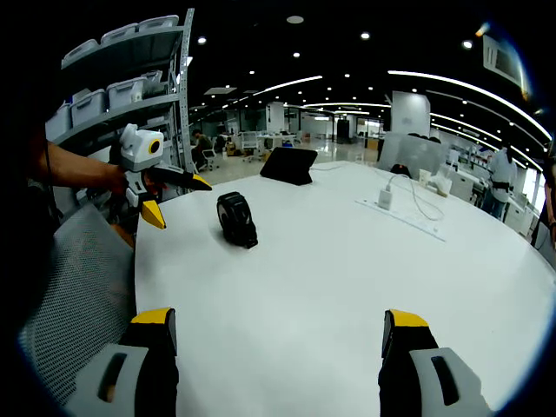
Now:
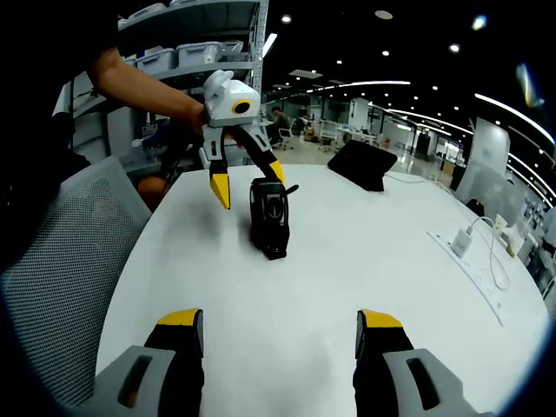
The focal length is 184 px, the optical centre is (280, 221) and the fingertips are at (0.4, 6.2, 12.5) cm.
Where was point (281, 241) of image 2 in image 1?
[252, 234]
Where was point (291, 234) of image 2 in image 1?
[254, 230]
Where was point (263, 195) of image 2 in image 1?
[231, 205]
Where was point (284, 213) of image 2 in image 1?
[248, 213]
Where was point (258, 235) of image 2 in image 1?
[234, 235]
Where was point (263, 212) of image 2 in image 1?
[235, 216]
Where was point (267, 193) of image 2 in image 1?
[233, 203]
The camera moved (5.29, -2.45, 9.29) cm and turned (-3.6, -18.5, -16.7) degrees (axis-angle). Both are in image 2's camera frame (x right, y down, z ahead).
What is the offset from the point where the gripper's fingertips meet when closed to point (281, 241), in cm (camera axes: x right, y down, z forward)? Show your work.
Same point in image 1: (252, 234)
Lens distortion: small
Without the rotation = (252, 234) rotated by (3.6, 18.5, 16.7) degrees = (310, 223)
Shift in x = 310 − 281 = 29 px
Pixels from centre = 310 − 280 = 30 px
Depth = (focal length × move right − pixels from centre × move ahead) ÷ shift = (184 × 5.29 − 30 × 9.29) ÷ 29 = (973.36 − 278.7) ÷ 29 = 694.66 ÷ 29 = 24.0 cm
Right of the camera = (x − centre x) × depth ÷ focal length = (281 − 280) × 24.0 ÷ 184 = 0.1 cm
Down from the camera = (y − centre y) × depth ÷ focal length = (241 − 221) × 24.0 ÷ 184 = 2.6 cm
Offset = (right, down, depth) − fingertips = (0.1, 2.6, 24.0) − (0.4, 6.2, 12.5) = (-0.3, -3.6, 11.5) cm
Between the fingers? no
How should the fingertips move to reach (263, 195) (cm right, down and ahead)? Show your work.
Same point in image 1: (231, 205)
Lens distortion: small
Without the rotation = (231, 205) rotated by (3.6, 18.5, 16.7) degrees = (299, 189)
Shift in x = 299 − 263 = 36 px
Pixels from centre = 299 − 280 = 19 px
Depth = (focal length × move right − pixels from centre × move ahead) ÷ shift = (184 × 5.29 − 19 × 9.29) ÷ 36 = (973.36 − 176.51) ÷ 36 = 796.85 ÷ 36 = 22.1 cm
Right of the camera = (x − centre x) × depth ÷ focal length = (263 − 280) × 22.1 ÷ 184 = -2.0 cm
Down from the camera = (y − centre y) × depth ÷ focal length = (195 − 221) × 22.1 ÷ 184 = -3.1 cm
Offset = (right, down, depth) − fingertips = (-2.0, -3.1, 22.1) − (0.4, 6.2, 12.5) = (-2.4, -9.3, 9.6) cm
Between the fingers? no
